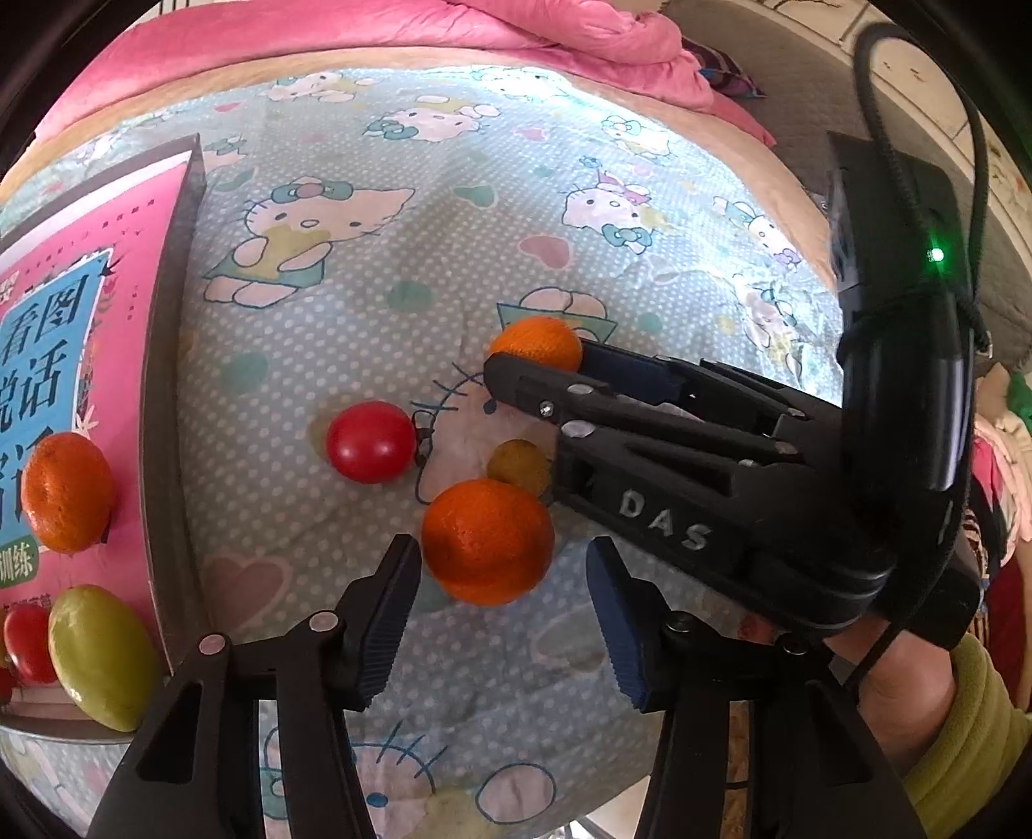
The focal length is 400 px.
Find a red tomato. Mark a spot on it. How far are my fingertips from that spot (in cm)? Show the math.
Where the fingertips would meet: pixel (507, 545), depth ≈ 13.1 cm
Red tomato: pixel (371, 441), depth ≈ 12.4 cm
Forward = object depth - fingertip depth = 12.4 - 13.1 = -0.7 cm
Right of the fingertips ≈ -4.4 cm
Down from the fingertips ≈ -3.5 cm
Straight-line distance = sqrt(forward^2 + right^2 + down^2) = sqrt((-0.7)^2 + (-4.4)^2 + (-3.5)^2) = 5.7 cm
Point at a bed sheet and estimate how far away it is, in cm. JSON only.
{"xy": [385, 217], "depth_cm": 18.6}
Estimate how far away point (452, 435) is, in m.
0.154
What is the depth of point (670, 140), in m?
0.367
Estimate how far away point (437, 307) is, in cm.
17.3
